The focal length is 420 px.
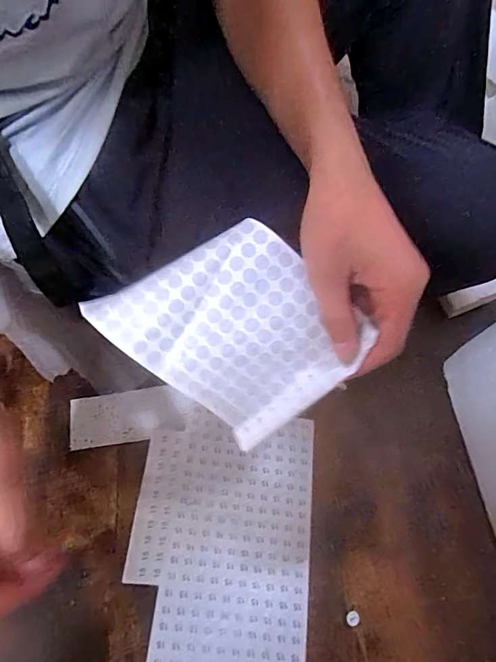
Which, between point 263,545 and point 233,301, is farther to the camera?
point 263,545

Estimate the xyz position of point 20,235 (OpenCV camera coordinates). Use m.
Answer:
(-0.181, -0.076, 0.334)

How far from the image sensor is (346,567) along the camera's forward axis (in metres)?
0.367

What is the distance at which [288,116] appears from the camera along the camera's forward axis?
0.293 m

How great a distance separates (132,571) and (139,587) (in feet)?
0.045

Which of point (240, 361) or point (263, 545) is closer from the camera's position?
point (240, 361)

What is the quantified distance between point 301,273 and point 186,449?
204 mm

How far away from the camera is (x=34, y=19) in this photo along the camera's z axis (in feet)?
0.779

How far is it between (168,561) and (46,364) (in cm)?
22.2

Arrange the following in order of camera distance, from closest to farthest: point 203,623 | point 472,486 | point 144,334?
point 144,334, point 203,623, point 472,486

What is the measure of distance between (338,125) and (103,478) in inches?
13.73

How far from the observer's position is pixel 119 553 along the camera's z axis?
1.175 ft

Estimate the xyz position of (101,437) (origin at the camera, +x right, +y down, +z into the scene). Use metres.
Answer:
(-0.140, 0.101, 0.398)

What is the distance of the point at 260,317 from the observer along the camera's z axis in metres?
0.282

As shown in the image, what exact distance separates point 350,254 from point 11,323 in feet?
1.182

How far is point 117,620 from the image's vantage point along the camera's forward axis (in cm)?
33.5

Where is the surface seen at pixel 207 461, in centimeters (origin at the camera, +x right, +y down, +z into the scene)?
(-3.7, 12.0, 38.6)

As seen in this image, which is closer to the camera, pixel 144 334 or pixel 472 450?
pixel 144 334

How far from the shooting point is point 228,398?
302 mm

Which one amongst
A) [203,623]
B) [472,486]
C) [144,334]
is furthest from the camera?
[472,486]

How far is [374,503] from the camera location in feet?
1.298

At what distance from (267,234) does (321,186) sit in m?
0.045

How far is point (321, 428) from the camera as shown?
42.0cm
